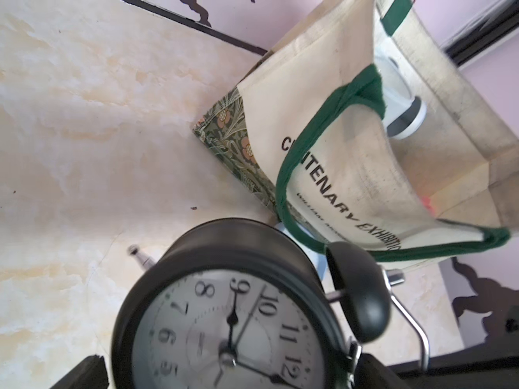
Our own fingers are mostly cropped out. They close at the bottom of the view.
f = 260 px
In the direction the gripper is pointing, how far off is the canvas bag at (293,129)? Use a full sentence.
The forward offset of the canvas bag from the gripper's fingertips along the tool axis is 0.199 metres.
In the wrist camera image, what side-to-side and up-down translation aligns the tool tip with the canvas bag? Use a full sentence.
Centering the claw on the canvas bag means moving it 0.065 metres to the right and 0.051 metres up.
